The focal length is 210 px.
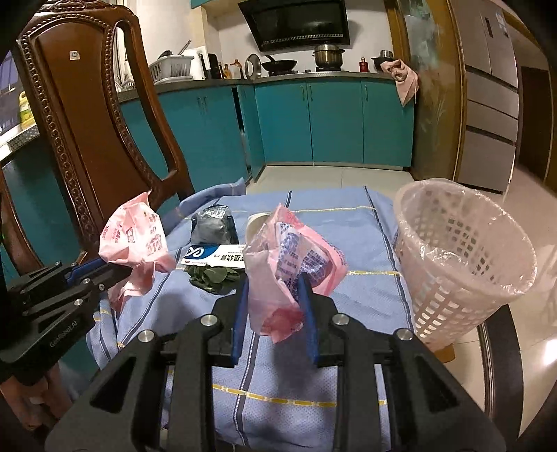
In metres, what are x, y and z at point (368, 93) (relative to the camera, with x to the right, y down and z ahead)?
(0.679, -0.972, 1.239)

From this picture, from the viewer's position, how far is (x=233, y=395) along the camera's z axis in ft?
0.471

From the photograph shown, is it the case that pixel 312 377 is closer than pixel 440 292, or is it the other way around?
pixel 312 377

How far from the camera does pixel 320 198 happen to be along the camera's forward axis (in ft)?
1.354

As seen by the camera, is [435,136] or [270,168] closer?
[435,136]

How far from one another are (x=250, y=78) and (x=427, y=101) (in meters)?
1.595

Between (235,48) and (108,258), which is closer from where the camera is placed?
(108,258)

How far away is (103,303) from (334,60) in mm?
1943

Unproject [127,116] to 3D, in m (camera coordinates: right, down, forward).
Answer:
(-0.502, -0.372, 0.526)

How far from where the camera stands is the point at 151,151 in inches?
26.18

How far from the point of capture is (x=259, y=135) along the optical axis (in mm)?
1643

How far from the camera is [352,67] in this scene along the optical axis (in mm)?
1479

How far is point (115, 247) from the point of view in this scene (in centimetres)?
14.7

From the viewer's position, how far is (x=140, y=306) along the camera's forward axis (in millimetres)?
244

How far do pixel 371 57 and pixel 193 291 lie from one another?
86.35 inches

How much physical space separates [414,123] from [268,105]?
3.843 ft

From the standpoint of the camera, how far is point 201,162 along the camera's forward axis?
100.1cm
